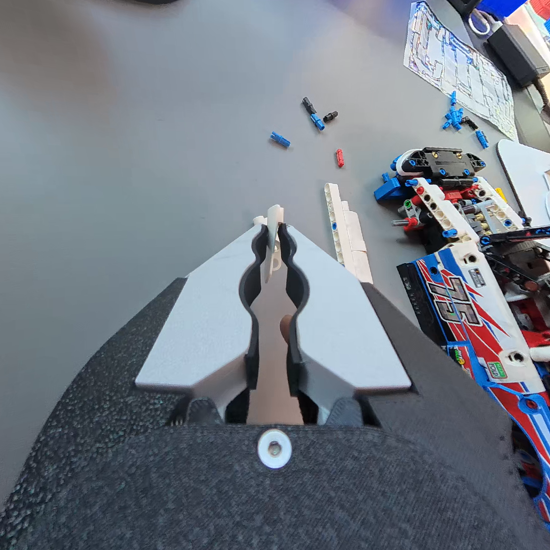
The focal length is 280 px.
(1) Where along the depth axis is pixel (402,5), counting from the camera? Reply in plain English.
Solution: Its depth is about 359 millimetres.
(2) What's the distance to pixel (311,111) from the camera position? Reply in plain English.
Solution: I'd estimate 226 millimetres.
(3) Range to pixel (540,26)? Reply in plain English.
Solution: I'd say 3239 millimetres.
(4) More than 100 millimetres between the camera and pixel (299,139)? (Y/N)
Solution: Y
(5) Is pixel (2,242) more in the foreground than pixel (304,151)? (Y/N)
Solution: Y
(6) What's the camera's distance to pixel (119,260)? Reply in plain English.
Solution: Its depth is about 145 millimetres.
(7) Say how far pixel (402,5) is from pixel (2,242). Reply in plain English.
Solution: About 525 millimetres.
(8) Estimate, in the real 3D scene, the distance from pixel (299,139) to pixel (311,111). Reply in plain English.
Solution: Roughly 32 millimetres.
